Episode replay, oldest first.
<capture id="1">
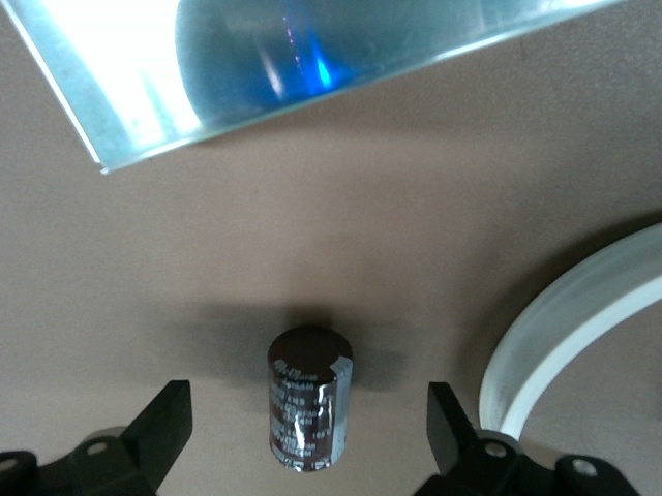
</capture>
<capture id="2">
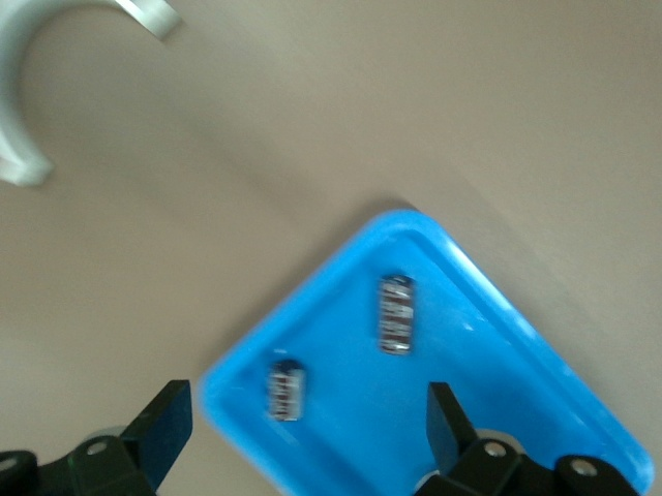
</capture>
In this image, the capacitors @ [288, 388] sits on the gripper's left.
